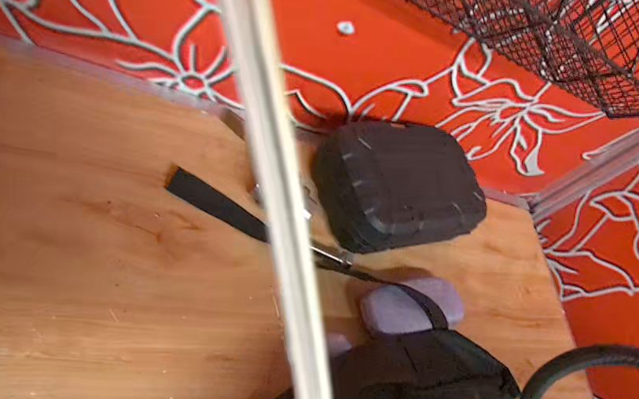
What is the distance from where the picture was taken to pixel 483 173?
889 millimetres

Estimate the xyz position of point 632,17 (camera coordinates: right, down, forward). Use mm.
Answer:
(355, -188, 633)

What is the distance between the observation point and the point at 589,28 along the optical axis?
2.085ft

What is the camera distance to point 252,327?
495 mm

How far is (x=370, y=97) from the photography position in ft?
2.246

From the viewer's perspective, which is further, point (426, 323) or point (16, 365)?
point (426, 323)

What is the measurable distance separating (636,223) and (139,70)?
785 millimetres

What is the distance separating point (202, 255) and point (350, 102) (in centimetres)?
28.6

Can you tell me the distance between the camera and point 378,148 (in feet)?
2.095

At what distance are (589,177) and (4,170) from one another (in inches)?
34.63

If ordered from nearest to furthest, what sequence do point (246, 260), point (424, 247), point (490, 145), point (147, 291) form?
1. point (147, 291)
2. point (246, 260)
3. point (424, 247)
4. point (490, 145)

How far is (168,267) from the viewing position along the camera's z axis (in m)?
0.474

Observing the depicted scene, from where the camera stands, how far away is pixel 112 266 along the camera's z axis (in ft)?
1.456

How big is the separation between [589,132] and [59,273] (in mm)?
781

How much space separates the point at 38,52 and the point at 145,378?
0.301 meters

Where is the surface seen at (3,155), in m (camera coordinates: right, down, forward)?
(-0.256, -0.031, 0.436)

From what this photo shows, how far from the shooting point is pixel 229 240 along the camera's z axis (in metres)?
0.529

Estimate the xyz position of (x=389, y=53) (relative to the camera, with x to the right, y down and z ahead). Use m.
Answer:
(0.080, -0.151, 0.632)

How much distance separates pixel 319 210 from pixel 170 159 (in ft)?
0.591

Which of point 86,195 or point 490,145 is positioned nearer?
point 86,195

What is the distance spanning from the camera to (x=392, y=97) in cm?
69.3

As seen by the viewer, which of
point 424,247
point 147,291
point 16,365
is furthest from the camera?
point 424,247

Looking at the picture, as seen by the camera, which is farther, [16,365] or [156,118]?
[156,118]
